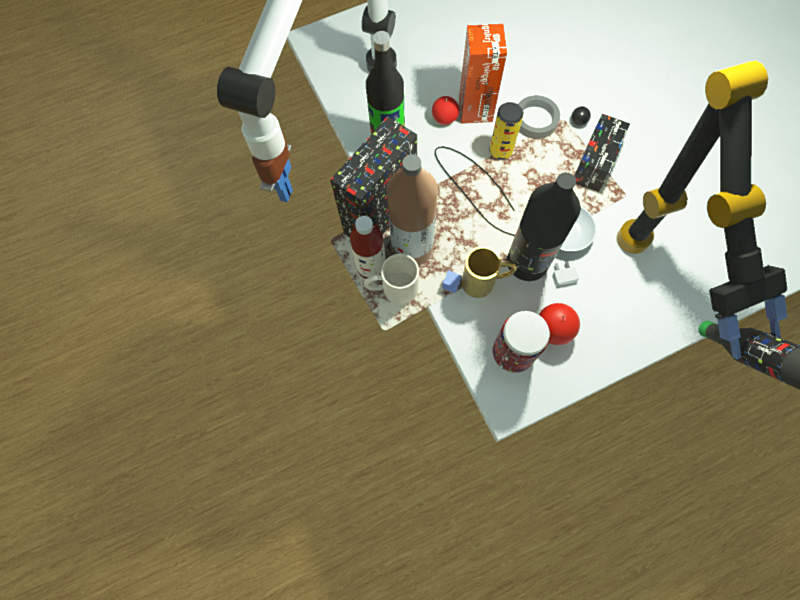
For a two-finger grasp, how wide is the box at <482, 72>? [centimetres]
8.2 centimetres
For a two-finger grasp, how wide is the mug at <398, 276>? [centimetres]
8.8 centimetres
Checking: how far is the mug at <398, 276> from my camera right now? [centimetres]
115.4 centimetres
